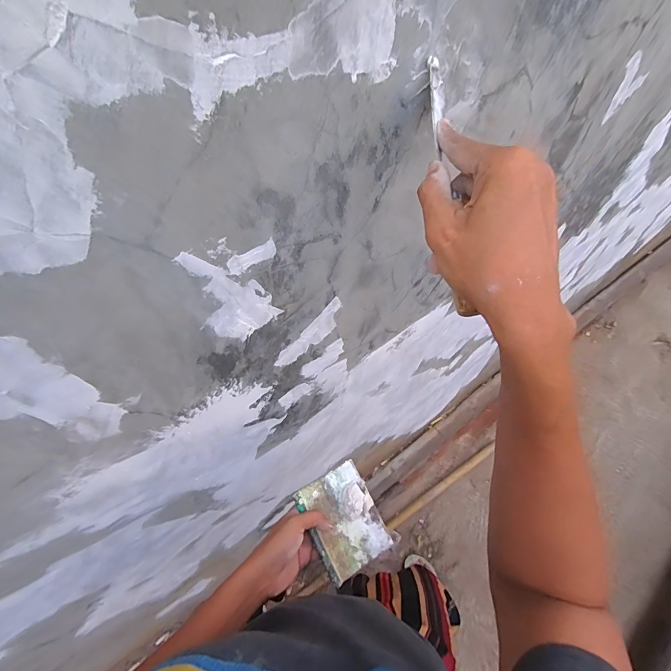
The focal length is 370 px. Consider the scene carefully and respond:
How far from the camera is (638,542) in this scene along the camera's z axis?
1.42 m

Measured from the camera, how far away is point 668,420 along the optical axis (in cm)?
158.4

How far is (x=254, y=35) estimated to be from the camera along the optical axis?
17.7cm

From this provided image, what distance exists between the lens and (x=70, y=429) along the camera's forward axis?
0.935 feet

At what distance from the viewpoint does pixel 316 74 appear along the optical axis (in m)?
0.21

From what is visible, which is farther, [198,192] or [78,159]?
[198,192]

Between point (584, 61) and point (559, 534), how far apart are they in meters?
0.43

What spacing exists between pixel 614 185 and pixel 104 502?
3.285 ft

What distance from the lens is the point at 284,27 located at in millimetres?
182

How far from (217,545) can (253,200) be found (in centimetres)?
78.7

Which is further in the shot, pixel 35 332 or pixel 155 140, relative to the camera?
pixel 35 332

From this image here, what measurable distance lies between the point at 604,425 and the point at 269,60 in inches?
75.65

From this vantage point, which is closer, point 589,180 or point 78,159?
point 78,159

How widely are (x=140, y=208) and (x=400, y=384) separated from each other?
0.66m

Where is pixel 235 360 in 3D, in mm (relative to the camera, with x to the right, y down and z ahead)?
(-95, 24, 356)

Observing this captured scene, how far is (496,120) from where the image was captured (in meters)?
0.34

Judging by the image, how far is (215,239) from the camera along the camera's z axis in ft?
0.80

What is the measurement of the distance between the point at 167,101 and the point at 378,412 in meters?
0.75

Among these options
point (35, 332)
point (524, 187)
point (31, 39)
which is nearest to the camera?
point (31, 39)

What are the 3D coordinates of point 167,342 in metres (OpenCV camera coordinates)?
(-0.127, 0.005, 0.284)

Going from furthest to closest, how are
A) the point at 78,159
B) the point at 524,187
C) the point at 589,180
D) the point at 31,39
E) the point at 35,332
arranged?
the point at 589,180
the point at 35,332
the point at 524,187
the point at 78,159
the point at 31,39

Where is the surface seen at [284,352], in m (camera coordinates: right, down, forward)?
(-0.055, 0.018, 0.401)

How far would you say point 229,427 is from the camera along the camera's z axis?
44.7cm
